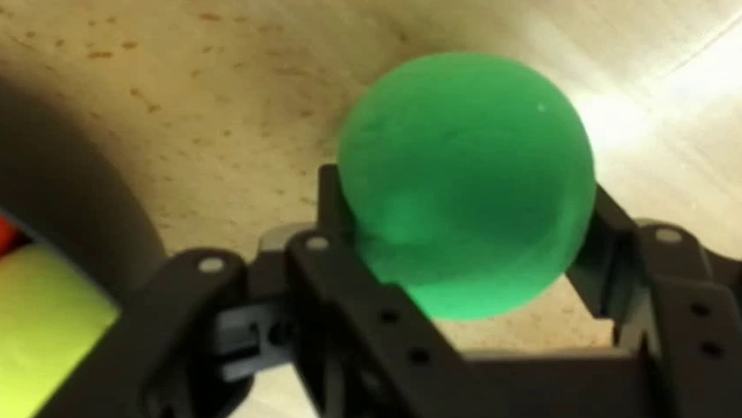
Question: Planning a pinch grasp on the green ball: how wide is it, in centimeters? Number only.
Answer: 5.2

